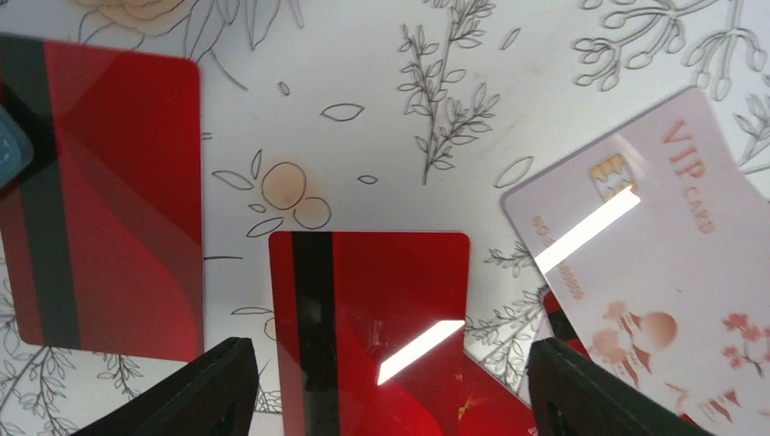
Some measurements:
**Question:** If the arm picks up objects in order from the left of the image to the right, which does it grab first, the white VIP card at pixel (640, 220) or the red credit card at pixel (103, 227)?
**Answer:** the red credit card

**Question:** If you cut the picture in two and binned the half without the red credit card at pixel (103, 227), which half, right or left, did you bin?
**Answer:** right

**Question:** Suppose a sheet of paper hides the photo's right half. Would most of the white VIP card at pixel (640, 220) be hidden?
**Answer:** yes

